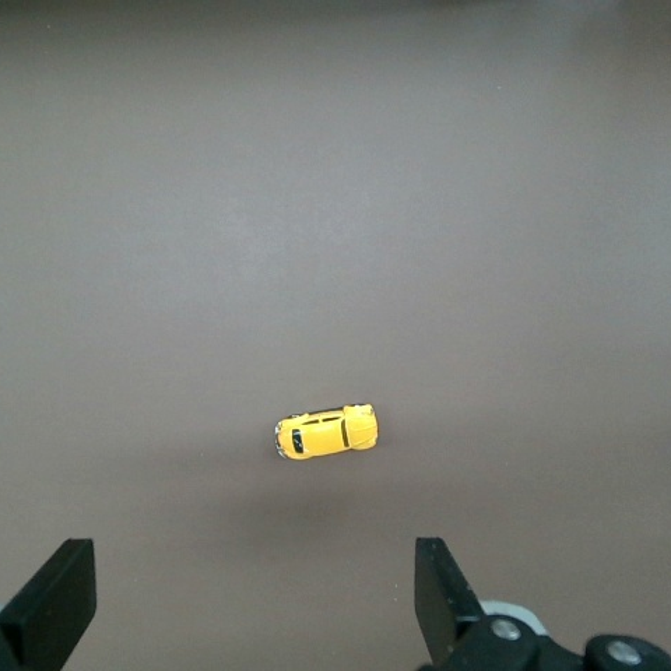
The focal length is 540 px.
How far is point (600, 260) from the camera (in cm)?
59.2
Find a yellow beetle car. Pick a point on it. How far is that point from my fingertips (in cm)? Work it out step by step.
Where the fingertips would meet: at (256, 546), depth ≈ 16.4 cm
Yellow beetle car: at (337, 429), depth ≈ 56.6 cm
Forward = object depth - fingertip depth = 56.6 - 16.4 = 40.2 cm
Right of the fingertips ≈ 5.9 cm
Down from the fingertips ≈ 3.0 cm
Distance = √(forward² + right² + down²) = √(40.2² + 5.9² + 3.0²) = 40.7 cm
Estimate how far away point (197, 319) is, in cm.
58.8
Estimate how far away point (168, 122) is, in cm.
57.6
